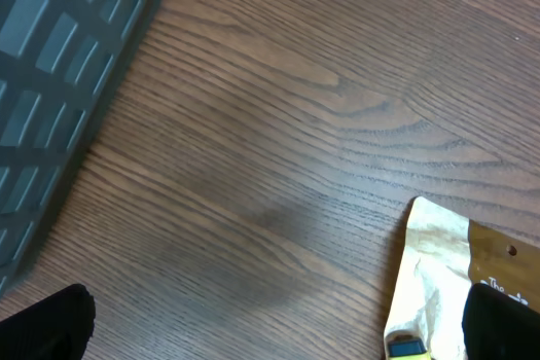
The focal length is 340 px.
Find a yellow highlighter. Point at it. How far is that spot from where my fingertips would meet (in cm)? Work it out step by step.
Where the fingertips would meet: pixel (268, 304), depth ≈ 9.5 cm
Yellow highlighter: pixel (408, 354), depth ≈ 20.9 cm
Ahead = object depth − fingertip depth = 20.9 − 9.5 = 11.4 cm
Right of the fingertips ≈ 8.7 cm
Down from the fingertips ≈ 7.2 cm
Total distance = √(ahead² + right² + down²) = √(11.4² + 8.7² + 7.2²) = 16.0 cm
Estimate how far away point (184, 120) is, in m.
0.24
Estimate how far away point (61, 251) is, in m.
0.24
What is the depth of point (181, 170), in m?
0.24
